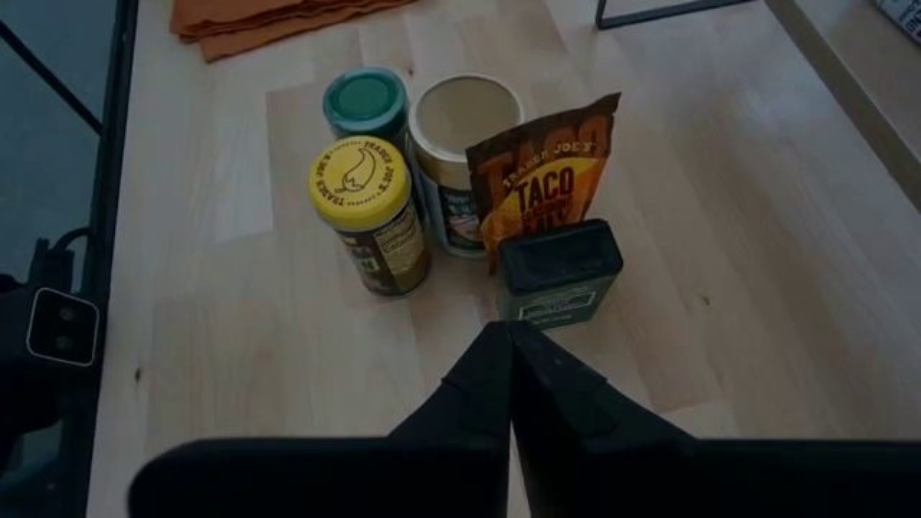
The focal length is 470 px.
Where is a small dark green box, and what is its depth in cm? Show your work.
Pixel: (561, 265)
Edges: (503, 290), (622, 262)
Size in the image = √((622 - 503)² + (290 - 262)²) = 122 px
Real size ≈ 6.1 cm
Depth = focal length × real size / size in the image = 470 × 6.1 / 122 = 23.5 cm
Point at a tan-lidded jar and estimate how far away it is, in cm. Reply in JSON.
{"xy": [468, 107], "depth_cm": 23.8}
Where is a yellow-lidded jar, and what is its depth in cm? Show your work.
Pixel: (360, 182)
Edges: (340, 234), (410, 196)
Size in the image = √((410 - 340)² + (234 - 196)²) = 80 px
Real size ≈ 3.9 cm
Depth = focal length × real size / size in the image = 470 × 3.9 / 80 = 22.9 cm
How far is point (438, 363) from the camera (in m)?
0.29
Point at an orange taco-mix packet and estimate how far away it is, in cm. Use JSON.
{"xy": [536, 166], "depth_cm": 23.6}
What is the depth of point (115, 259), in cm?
33.9
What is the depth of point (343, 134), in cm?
24.3
